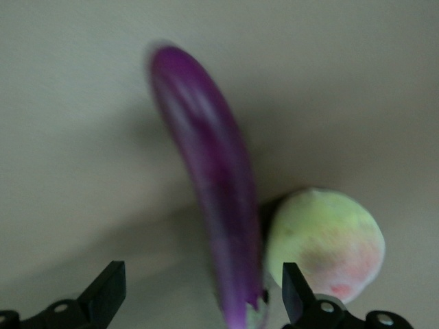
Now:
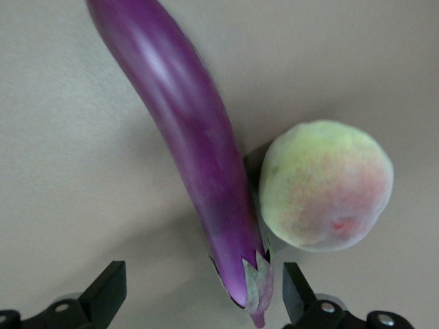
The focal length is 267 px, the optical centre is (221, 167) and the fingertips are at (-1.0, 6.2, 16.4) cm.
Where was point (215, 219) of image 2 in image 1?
[229, 268]
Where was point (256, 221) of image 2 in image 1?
[261, 268]
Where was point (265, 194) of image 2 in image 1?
[274, 248]
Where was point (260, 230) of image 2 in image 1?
[263, 275]
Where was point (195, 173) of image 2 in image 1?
[219, 229]
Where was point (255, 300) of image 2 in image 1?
out of view
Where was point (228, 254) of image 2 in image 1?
[234, 296]
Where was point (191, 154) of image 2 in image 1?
[219, 213]
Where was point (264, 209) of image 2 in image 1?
[271, 260]
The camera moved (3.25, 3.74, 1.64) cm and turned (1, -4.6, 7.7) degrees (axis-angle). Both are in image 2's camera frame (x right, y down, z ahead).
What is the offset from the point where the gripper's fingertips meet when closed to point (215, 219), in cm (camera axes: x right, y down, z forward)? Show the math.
In image 1: (229, 268)
Lens distortion: small
Corrected for the turn = (229, 268) rotated by (-1, 4.6, -7.7) degrees = (265, 271)
Parallax in y = 271 − 219 = 52 px
Pixels from centre = 271 − 167 = 104 px
Depth = (focal length × move down − pixels from centre × move ahead) ÷ parallax = (267 × 3.74 − 104 × 1.64) ÷ 52 = (998.58 − 170.56) ÷ 52 = 828.02 ÷ 52 = 15.9 cm
Right of the camera = (x − centre x) × depth ÷ focal length = (215 − 221) × 15.9 ÷ 267 = -0.4 cm
Down from the camera = (y − centre y) × depth ÷ focal length = (219 − 167) × 15.9 ÷ 267 = 3.1 cm
From the fingertips = (right, down, depth) − fingertips = (-0.4, 3.1, 15.9) − (-1.0, 6.2, 16.4) = (0.6, -3.1, -0.5) cm
Would the fingertips close on that exact spot? no
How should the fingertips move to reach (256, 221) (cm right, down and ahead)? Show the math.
In image 1: (261, 268)
Lens distortion: small
Corrected for the turn = (261, 268) rotated by (-1, 4.6, -7.7) degrees = (297, 267)
Parallax in y = 267 − 221 = 46 px
Pixels from centre = 267 − 167 = 100 px
Depth = (focal length × move down − pixels from centre × move ahead) ÷ parallax = (267 × 3.74 − 100 × 1.64) ÷ 46 = (998.58 − 164) ÷ 46 = 834.58 ÷ 46 = 18.1 cm
Right of the camera = (x − centre x) × depth ÷ focal length = (256 − 221) × 18.1 ÷ 267 = 2.4 cm
Down from the camera = (y − centre y) × depth ÷ focal length = (221 − 167) × 18.1 ÷ 267 = 3.7 cm
From the fingertips = (right, down, depth) − fingertips = (2.4, 3.7, 18.1) − (-1.0, 6.2, 16.4) = (3.4, -2.5, 1.7) cm
Would the fingertips close on that exact spot? no
